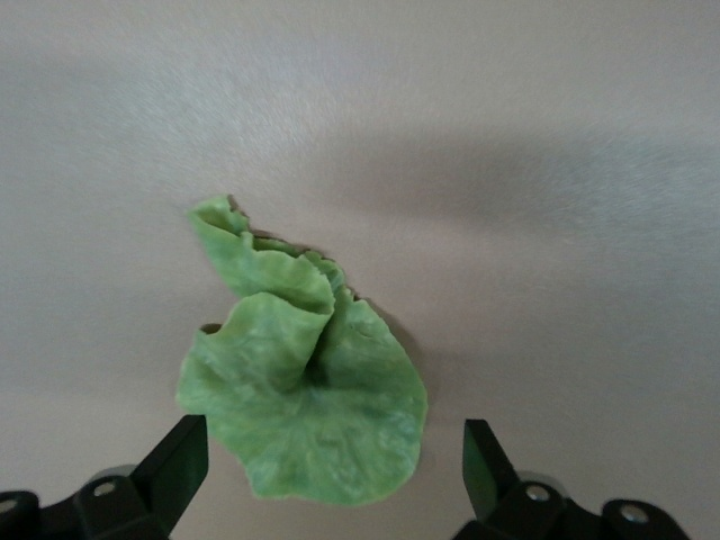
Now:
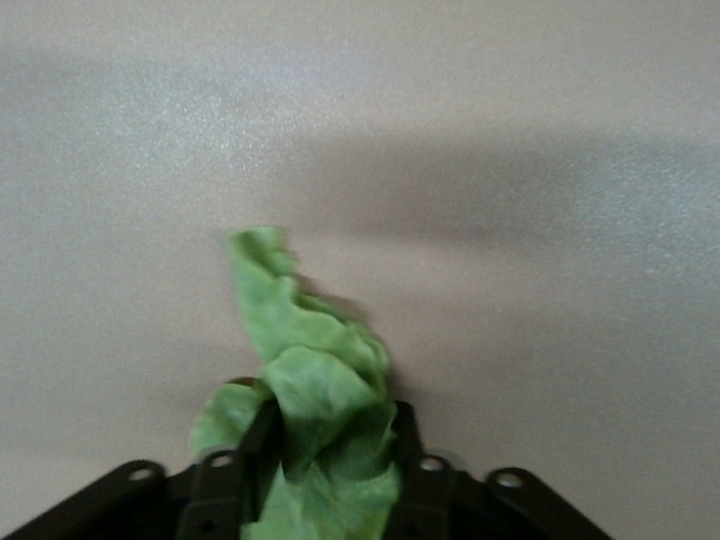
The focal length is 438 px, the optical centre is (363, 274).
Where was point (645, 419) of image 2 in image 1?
[584, 349]
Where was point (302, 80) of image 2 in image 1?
[297, 67]
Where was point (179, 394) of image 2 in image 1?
[199, 331]
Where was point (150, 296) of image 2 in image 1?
[174, 248]
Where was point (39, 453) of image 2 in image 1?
[84, 382]
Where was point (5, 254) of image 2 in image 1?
[55, 214]
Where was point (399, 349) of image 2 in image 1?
[380, 291]
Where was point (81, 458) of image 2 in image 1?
[118, 386]
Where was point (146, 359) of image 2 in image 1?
[172, 301]
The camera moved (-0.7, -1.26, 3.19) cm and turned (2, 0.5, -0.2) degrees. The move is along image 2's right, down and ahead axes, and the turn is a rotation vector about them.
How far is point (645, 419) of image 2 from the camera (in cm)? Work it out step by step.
Same point in image 1: (584, 349)
Lens distortion: small
Corrected for the turn = (584, 349) rotated by (-2, -0.5, 0.2) degrees = (580, 365)
Disparity in x = 580 - 645 = -65 px
Pixels from centre = 580 - 363 = 217 px
Depth = (focal length · move right - pixels from centre · move ahead) / disparity = (438 · (-0.7) - 217 · 3.19) / (-65) = (-306.6 - 692.23) / (-65) = -998.83 / (-65) = 15.4 cm
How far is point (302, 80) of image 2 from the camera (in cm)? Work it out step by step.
Same point in image 1: (297, 67)
Lens distortion: small
Corrected for the turn = (297, 67) rotated by (-2, -0.5, 0.2) degrees = (295, 85)
Disparity in x = 295 - 302 = -7 px, too small to triangulate
Depth ≈ 13.1 cm
